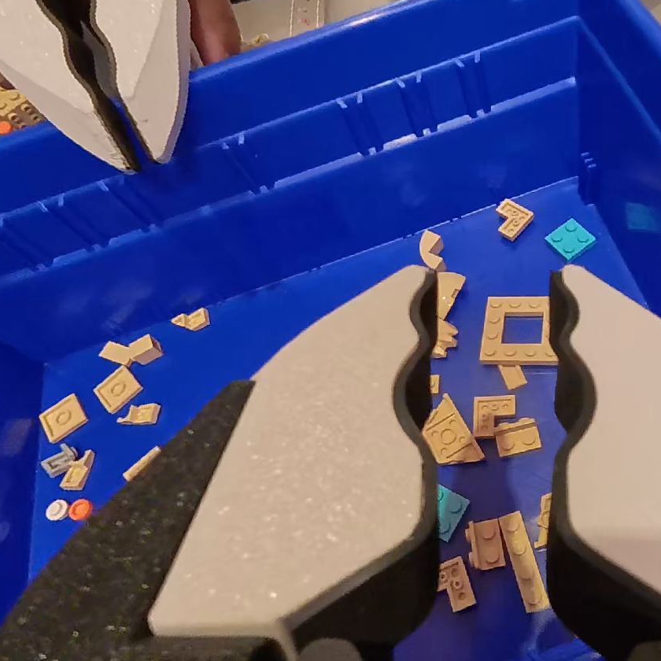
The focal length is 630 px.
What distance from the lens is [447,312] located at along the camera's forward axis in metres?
0.259

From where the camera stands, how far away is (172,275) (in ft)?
0.987

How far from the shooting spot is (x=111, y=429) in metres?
0.302

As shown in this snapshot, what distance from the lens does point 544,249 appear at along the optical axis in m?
0.263

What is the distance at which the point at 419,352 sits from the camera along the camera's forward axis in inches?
3.95

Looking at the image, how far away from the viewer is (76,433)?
30.9 cm
